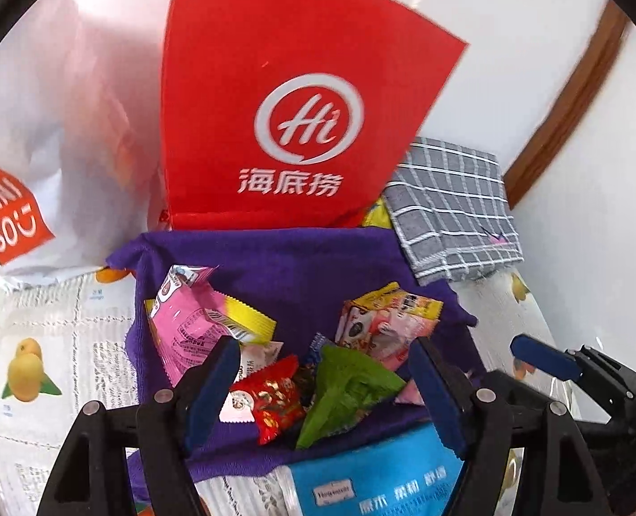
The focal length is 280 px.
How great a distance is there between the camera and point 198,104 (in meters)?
0.153

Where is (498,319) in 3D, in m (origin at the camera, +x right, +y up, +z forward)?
(0.284, -0.095, 0.358)

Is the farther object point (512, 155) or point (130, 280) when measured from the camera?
point (512, 155)

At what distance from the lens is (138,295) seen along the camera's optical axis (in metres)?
0.194

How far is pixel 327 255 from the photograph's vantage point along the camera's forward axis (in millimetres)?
314

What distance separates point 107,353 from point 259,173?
21.2 centimetres

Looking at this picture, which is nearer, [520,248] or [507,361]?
[507,361]

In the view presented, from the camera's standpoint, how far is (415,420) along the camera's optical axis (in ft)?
0.642

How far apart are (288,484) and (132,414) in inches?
5.19

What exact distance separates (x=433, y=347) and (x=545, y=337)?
486 millimetres

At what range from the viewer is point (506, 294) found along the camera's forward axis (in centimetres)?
40.3

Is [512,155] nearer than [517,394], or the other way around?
[517,394]

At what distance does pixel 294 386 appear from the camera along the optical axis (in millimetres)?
181

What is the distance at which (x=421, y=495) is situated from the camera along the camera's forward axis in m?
0.135

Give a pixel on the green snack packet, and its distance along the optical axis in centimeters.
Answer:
(347,394), 17.4 centimeters

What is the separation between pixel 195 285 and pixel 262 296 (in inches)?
3.41

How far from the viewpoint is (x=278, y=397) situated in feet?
0.567

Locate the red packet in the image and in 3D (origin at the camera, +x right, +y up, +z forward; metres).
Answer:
(268, 397), at (-0.034, -0.095, 0.168)

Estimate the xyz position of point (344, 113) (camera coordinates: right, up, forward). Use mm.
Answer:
(20, 113, 194)

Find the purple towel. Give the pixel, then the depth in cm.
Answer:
(294, 262), 29.7 cm
